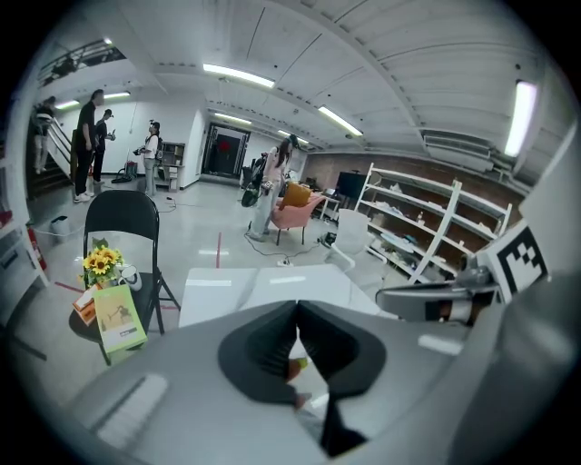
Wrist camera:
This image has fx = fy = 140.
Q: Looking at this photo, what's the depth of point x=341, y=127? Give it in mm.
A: Somewhere near 2982 millimetres.
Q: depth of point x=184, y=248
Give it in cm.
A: That's 131.1 centimetres.
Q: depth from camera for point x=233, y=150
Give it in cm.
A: Approximately 488.9 centimetres.
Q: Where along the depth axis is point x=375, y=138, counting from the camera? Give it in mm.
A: It's roughly 3124 millimetres from the lens.
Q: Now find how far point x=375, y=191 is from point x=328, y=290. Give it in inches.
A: Roughly 133.4 inches.
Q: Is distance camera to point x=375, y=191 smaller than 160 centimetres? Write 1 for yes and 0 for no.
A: 0
